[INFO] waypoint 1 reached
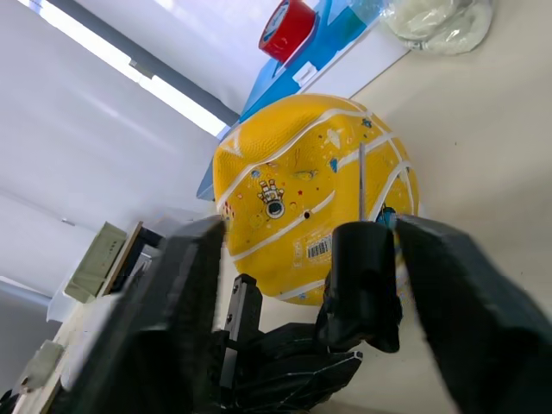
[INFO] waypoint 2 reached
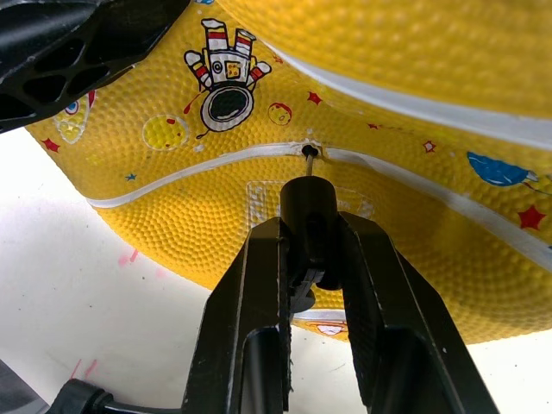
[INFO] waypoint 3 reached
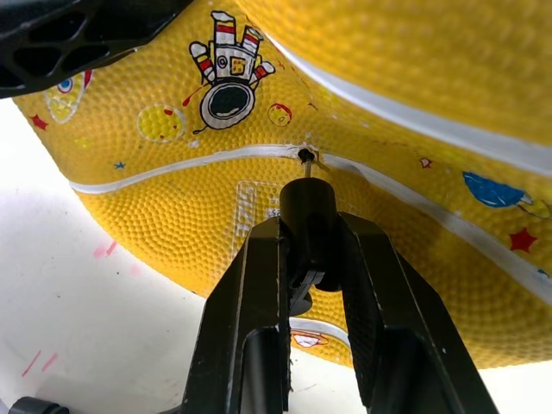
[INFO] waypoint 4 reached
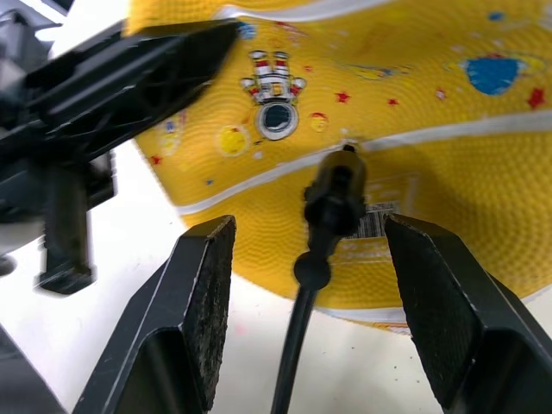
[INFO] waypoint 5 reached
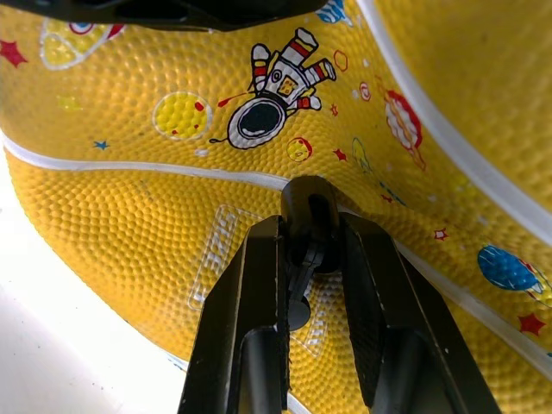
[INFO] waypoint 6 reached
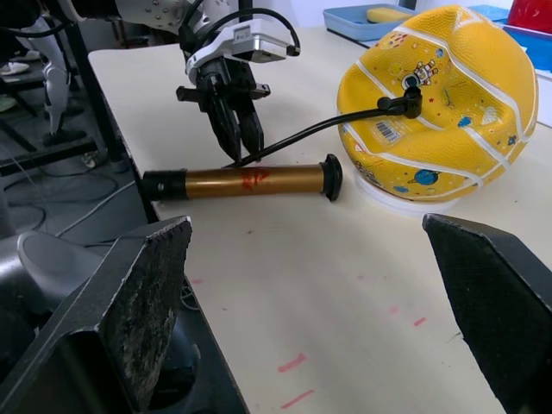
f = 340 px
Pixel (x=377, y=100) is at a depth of 31 centimetres.
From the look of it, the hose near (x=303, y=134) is 34 centimetres from the camera.
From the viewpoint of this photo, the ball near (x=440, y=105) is 29 centimetres away.
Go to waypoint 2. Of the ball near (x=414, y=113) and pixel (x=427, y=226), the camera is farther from pixel (x=427, y=226).
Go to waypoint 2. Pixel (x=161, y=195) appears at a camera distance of 13 centimetres.
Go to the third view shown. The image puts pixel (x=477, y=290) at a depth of 8 centimetres.
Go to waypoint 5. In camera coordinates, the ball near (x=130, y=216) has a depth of 9 centimetres.
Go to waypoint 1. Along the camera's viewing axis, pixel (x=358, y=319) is 9 centimetres out.
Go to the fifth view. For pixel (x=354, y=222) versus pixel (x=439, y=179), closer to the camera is pixel (x=439, y=179).
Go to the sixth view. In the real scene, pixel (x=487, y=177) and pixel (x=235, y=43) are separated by 24 centimetres, point to point.
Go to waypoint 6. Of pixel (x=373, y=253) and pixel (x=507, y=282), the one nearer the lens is pixel (x=507, y=282).
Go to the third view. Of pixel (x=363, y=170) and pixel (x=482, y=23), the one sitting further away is pixel (x=363, y=170).
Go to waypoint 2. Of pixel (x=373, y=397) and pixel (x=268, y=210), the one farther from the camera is pixel (x=268, y=210).
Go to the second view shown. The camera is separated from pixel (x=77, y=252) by 24 centimetres.
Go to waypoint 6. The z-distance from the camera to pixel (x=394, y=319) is 24 centimetres.
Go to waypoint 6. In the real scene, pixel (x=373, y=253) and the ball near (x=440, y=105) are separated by 14 centimetres, point to point.
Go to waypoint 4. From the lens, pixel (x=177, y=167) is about 14 centimetres away.
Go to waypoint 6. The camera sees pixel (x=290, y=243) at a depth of 30 centimetres.
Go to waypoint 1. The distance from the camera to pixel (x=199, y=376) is 7 centimetres.
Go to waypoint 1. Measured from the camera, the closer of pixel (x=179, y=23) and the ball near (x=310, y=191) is the ball near (x=310, y=191).
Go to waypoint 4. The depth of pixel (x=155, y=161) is 13 centimetres.
